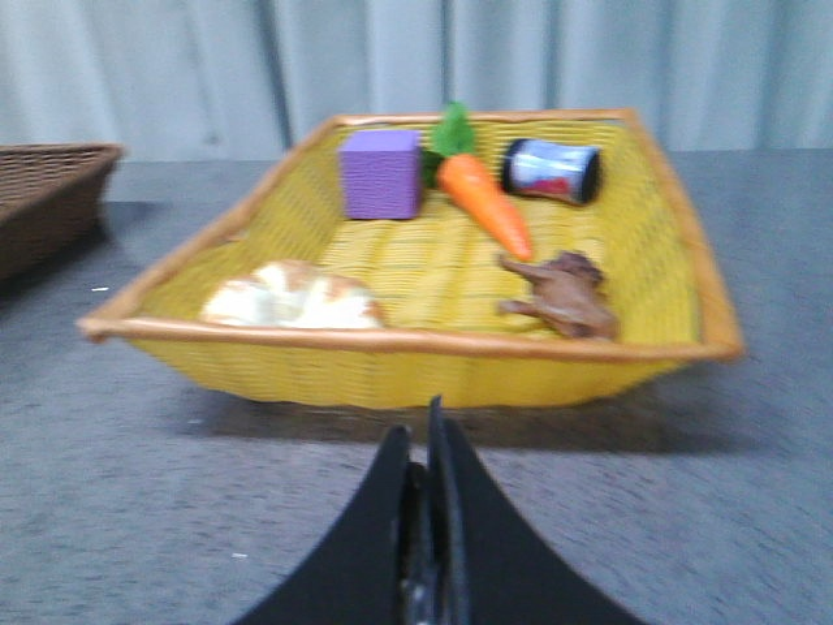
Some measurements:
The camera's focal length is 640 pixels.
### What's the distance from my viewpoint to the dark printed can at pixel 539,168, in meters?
0.540

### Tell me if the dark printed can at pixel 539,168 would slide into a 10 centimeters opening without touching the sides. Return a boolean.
True

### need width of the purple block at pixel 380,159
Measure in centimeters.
6.5

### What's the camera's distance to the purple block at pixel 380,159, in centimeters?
51.8

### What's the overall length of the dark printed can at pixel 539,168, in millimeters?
82

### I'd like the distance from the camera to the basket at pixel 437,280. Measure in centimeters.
45.8

